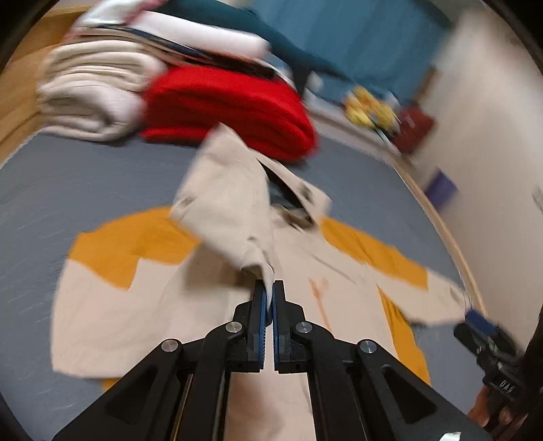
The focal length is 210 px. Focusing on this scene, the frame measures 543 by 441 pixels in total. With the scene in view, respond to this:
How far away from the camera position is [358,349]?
6.2cm

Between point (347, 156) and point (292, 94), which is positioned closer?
point (292, 94)

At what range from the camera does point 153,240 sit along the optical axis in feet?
1.075

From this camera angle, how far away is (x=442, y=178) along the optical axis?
992 mm

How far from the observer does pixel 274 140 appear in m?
0.597

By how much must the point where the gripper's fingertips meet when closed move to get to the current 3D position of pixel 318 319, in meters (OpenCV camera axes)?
(0.085, 0.119, 0.206)

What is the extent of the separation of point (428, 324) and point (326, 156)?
0.777m

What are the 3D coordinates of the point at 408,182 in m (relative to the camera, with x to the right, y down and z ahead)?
(0.868, -0.304, 1.093)

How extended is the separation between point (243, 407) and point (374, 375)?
24.9 centimetres

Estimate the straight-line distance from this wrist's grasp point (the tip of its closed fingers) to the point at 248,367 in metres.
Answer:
0.069

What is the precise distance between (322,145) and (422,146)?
819 millimetres

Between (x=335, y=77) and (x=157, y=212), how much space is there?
27.83 inches

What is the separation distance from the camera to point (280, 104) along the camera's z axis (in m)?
0.509

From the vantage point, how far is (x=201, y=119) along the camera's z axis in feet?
1.714

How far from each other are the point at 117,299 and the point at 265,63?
73.0 cm

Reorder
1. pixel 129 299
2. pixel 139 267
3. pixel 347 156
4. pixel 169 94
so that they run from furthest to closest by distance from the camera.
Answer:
pixel 347 156 → pixel 169 94 → pixel 139 267 → pixel 129 299

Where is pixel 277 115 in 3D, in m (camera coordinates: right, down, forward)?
(0.021, -0.320, 0.522)

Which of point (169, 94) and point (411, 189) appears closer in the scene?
point (169, 94)

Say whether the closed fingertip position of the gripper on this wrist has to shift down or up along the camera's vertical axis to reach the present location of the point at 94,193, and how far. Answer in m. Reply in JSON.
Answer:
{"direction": "up", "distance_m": 0.121}

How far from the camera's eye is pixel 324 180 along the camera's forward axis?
2.344 ft

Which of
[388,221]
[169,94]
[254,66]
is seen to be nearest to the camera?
[169,94]

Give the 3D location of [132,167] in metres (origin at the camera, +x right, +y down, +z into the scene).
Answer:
(-0.368, -0.170, 0.454)

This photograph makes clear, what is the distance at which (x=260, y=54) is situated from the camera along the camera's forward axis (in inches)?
19.11

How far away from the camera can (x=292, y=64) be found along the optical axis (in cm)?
57.6

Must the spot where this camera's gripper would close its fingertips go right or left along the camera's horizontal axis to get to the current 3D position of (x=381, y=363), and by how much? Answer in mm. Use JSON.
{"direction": "right", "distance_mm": 38}

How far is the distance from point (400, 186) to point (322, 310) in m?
1.017
